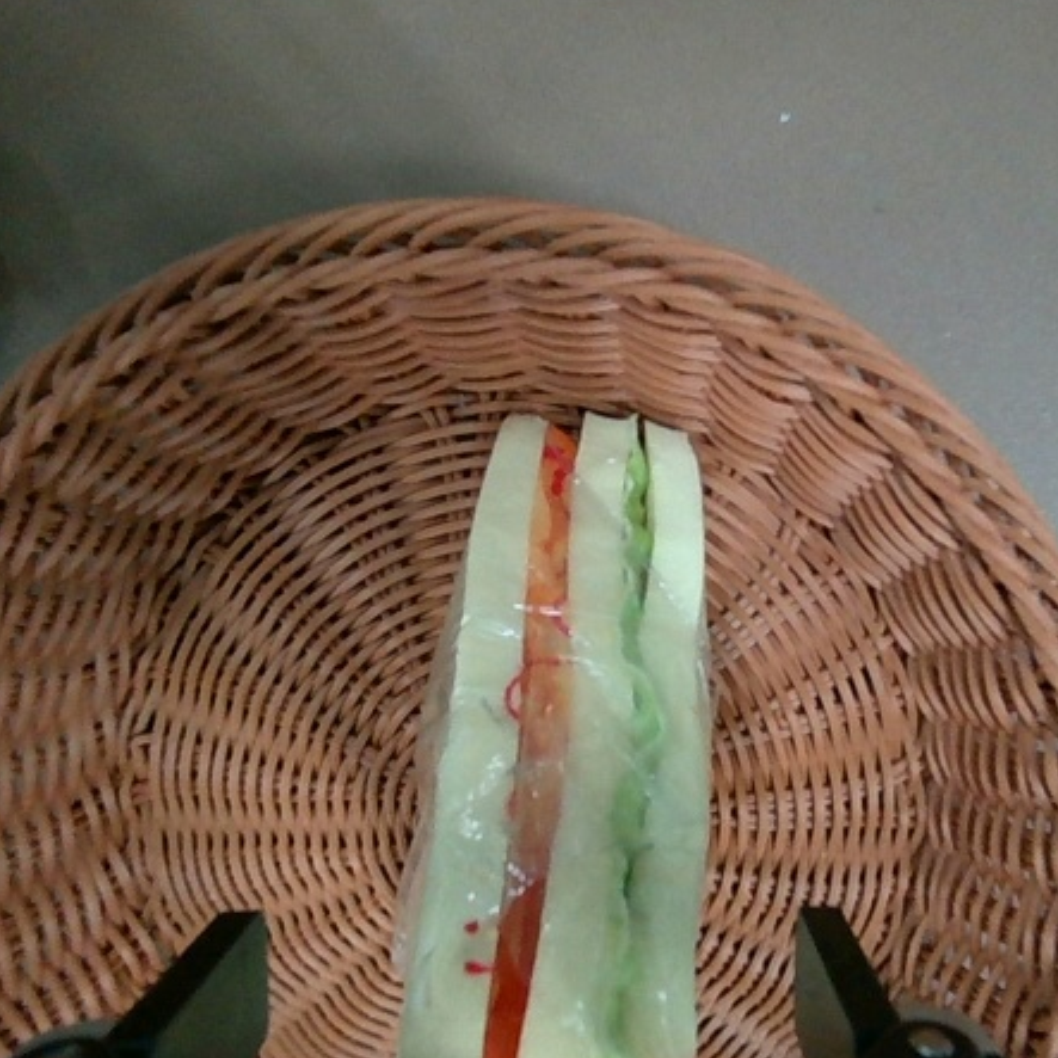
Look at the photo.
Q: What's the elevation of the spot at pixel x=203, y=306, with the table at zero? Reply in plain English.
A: The spot at pixel x=203, y=306 is 56 mm above the table.
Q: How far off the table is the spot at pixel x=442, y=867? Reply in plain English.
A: The spot at pixel x=442, y=867 is 107 mm above the table.
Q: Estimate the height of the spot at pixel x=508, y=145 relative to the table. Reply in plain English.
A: Measured up from the table, the spot at pixel x=508, y=145 is at 0 mm.
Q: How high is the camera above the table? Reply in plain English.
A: The lens's height over the table is 246 mm.
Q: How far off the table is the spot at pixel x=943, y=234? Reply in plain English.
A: Relative to the table, the height of the spot at pixel x=943, y=234 is 0 mm.
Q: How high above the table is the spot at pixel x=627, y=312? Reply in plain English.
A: The spot at pixel x=627, y=312 is 47 mm above the table.
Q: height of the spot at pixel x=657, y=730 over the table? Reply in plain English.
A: Relative to the table, the height of the spot at pixel x=657, y=730 is 85 mm.
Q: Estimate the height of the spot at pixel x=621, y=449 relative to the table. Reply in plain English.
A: Relative to the table, the height of the spot at pixel x=621, y=449 is 34 mm.
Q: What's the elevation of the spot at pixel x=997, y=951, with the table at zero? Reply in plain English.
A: Relative to the table, the height of the spot at pixel x=997, y=951 is 37 mm.
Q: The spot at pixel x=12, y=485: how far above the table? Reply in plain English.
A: The spot at pixel x=12, y=485 is 49 mm above the table.
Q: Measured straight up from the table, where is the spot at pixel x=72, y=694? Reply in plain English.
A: Relative to the table, the height of the spot at pixel x=72, y=694 is 23 mm.
